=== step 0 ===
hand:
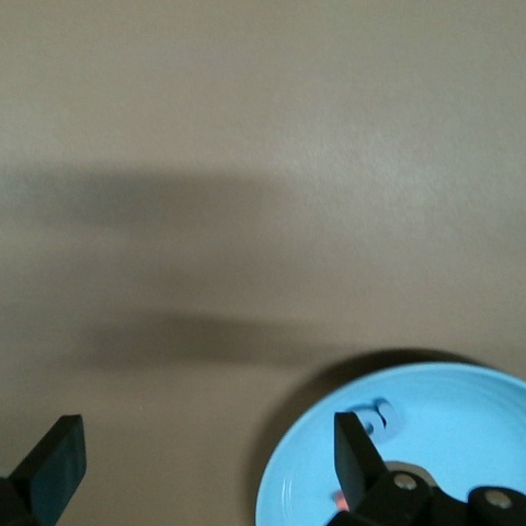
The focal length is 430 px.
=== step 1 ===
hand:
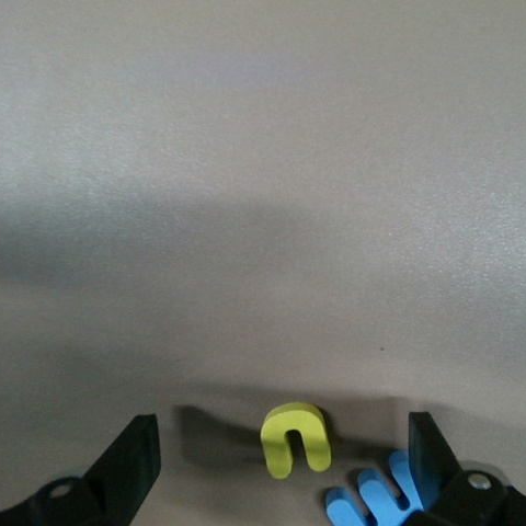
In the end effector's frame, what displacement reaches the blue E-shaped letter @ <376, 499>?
3.4 centimeters right, 2.3 centimeters down and 1.5 centimeters back.
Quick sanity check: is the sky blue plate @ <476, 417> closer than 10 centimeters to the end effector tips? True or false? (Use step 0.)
False.
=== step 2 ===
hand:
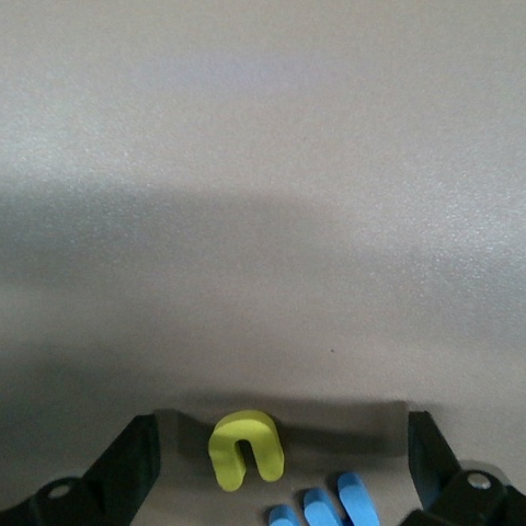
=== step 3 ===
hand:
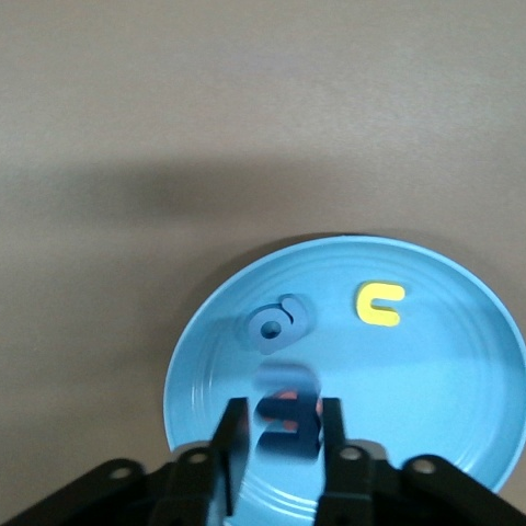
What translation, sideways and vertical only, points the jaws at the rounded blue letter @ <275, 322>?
0.8 centimeters left and 2.1 centimeters up.
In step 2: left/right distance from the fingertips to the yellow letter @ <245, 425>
1.2 centimeters left.
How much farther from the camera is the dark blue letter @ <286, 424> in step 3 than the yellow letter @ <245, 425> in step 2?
8.9 centimeters.
